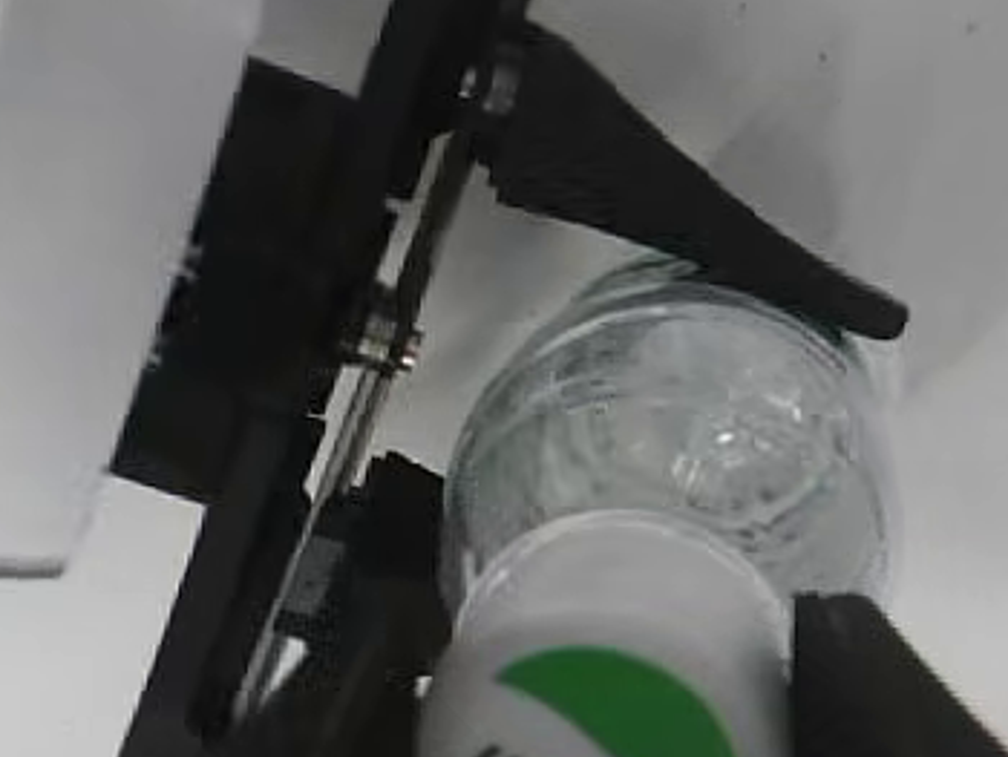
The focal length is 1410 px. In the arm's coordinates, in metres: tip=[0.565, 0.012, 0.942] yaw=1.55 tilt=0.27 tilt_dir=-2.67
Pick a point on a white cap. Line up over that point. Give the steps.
White cap: pixel (606, 706)
Spot straight below the gripper: (609, 704)
Gap right in the image ≈ 0.001 m
Gap up in the image ≈ 0.004 m
Image right, in the arm's axes = (cos(yaw), sin(yaw)) = (cos(1.55), sin(1.55)) = (0.021, 1.000)
Image up, in the arm's axes = (-sin(yaw), cos(yaw)) = (-1.000, 0.021)
Move = gap right * image right + gap up * image up = 0.001 * (0.021, 1.000) + 0.004 * (-1.000, 0.021) = (-0.004, 0.001) m
Goal = tip + move = (0.565, 0.012) + (-0.004, 0.001) = (0.561, 0.013) m
Distance to move = sqrt((-0.004)^2 + 0.001^2) = 0.004 m
Lined up before the move (within 0.02 m)? 0.004 < 0.02, so yes
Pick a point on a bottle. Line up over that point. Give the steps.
Bottle: pixel (669, 467)
Spot straight below the gripper: (609, 704)
Gap right in the image ≈ 0.002 m
Gap up in the image ≈ 0.010 m
Image right, in the arm's axes = (cos(yaw), sin(yaw)) = (cos(1.55), sin(1.55)) = (0.021, 1.000)
Image up, in the arm's axes = (-sin(yaw), cos(yaw)) = (-1.000, 0.021)
Move = gap right * image right + gap up * image up = 0.002 * (0.021, 1.000) + 0.010 * (-1.000, 0.021) = (-0.010, 0.002) m
Goal = tip + move = (0.565, 0.012) + (-0.010, 0.002) = (0.555, 0.014) m
Distance to move = sqrt((-0.010)^2 + 0.002^2) = 0.010 m
Lined up before the move (within 0.02 m)? 0.010 < 0.02, so yes
